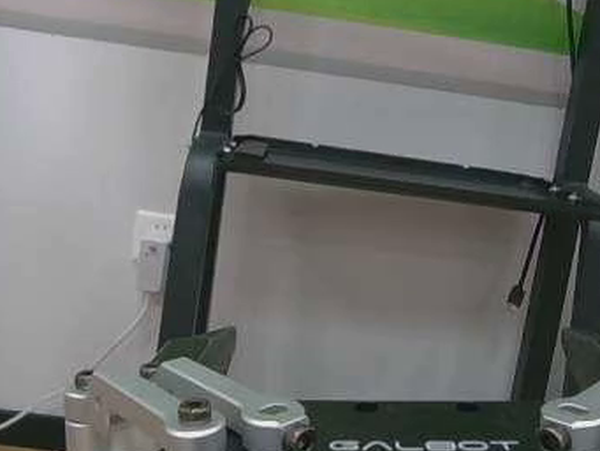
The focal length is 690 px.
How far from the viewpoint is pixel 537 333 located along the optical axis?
102.2cm

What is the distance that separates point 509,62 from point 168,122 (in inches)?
21.36

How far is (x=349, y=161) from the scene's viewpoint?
896 millimetres

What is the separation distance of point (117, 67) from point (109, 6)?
0.09 m

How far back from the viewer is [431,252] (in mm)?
1119

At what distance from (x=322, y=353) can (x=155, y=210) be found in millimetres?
360

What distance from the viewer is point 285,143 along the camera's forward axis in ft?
3.21

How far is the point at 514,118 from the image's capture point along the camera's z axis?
1.06 m

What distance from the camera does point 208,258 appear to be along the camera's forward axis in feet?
3.31

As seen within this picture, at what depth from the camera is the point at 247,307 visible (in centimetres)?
115.5

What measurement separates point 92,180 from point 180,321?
14.52 inches

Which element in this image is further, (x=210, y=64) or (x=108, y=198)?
(x=108, y=198)

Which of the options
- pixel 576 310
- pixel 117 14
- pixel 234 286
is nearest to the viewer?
pixel 576 310

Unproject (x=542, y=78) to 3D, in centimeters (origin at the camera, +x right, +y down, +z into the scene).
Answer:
(38.2, -23.2, 104.6)

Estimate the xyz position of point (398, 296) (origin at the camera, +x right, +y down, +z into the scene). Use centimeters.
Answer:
(16.3, 11.7, 113.9)

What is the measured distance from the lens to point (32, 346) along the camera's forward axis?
1.18m

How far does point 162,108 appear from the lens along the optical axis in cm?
108.5

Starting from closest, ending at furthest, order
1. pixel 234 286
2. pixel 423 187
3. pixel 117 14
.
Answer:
pixel 423 187
pixel 117 14
pixel 234 286

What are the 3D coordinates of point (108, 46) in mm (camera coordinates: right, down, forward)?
(-293, -275, 1067)

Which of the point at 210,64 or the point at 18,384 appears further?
the point at 18,384

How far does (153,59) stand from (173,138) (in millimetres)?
125

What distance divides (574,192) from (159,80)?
2.103 feet

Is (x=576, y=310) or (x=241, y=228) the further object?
(x=241, y=228)
